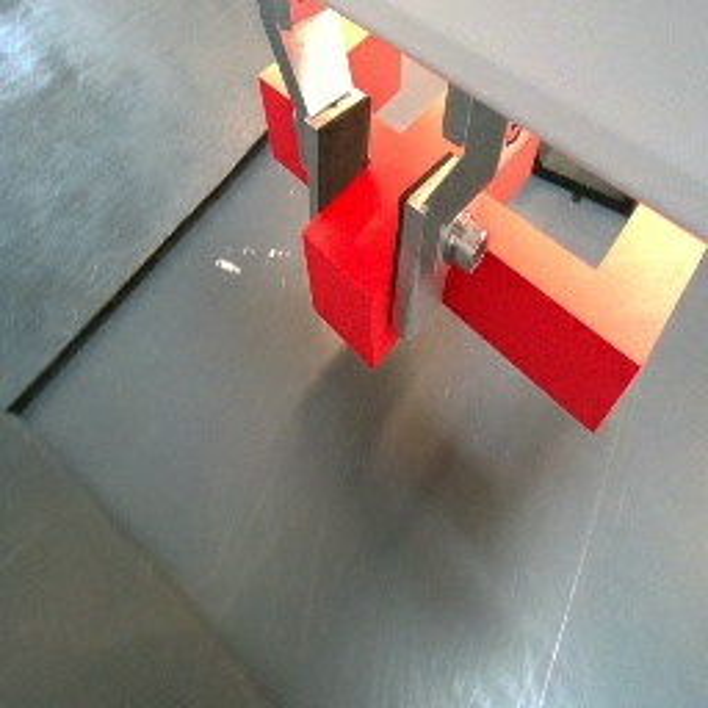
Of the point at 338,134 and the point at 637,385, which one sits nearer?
the point at 338,134

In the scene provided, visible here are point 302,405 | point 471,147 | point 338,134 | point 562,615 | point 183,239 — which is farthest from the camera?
point 183,239

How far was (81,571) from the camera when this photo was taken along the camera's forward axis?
165 mm

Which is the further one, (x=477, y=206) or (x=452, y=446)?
(x=452, y=446)

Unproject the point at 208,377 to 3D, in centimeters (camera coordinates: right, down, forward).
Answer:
(-7.3, 0.8, 23.1)

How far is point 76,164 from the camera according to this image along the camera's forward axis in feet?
0.800

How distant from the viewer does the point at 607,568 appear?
0.584 feet

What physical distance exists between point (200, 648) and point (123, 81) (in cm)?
24.3

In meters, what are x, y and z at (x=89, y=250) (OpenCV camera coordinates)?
(-0.146, -0.046, 0.245)

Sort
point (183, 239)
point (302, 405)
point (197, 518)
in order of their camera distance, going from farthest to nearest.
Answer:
point (183, 239) → point (302, 405) → point (197, 518)

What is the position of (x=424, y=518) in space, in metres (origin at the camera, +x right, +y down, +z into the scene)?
(0.035, 0.054, 0.192)

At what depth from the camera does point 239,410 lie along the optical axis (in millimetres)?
221

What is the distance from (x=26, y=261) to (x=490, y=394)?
0.817 ft

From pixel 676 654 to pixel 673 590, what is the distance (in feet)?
0.060

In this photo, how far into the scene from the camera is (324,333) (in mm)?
239

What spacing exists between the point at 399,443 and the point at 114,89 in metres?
0.228

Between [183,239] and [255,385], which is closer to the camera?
[255,385]

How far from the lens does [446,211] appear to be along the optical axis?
11.7cm

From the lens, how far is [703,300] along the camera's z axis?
234 millimetres

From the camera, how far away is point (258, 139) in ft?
1.009

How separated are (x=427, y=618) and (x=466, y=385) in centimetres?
8.7

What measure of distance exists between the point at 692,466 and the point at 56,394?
0.318 metres

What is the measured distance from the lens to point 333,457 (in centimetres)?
20.7
